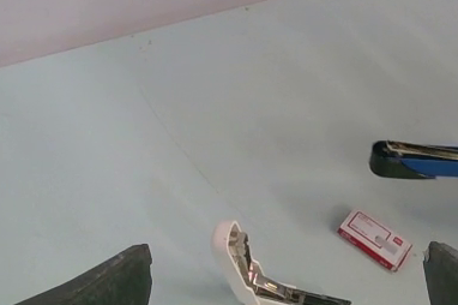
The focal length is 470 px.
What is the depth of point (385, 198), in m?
0.541
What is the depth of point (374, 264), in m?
0.485
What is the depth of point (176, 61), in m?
0.598
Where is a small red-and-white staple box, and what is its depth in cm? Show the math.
Location: (386, 246)
Edge pixels: (346, 218), (404, 260)
Span in the image = √((404 − 346)² + (260 − 218)²) = 72 px
Real span ≈ 7.2 cm
Depth = focal length × real span / span in the image = 470 × 7.2 / 72 = 47.0 cm
